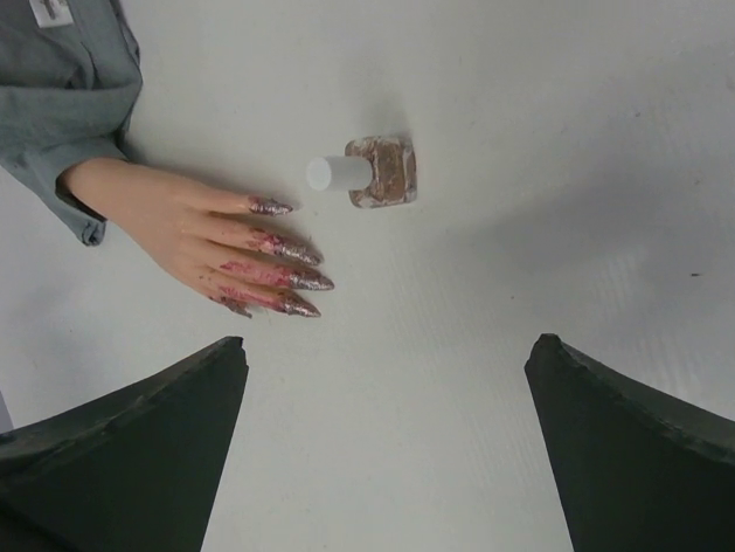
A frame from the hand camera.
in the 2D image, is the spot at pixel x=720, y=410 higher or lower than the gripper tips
lower
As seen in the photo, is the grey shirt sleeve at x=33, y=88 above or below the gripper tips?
above
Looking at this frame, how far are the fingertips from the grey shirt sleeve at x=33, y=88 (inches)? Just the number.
13.8
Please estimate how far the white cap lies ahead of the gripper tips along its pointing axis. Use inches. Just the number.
4.0
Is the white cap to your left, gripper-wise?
yes
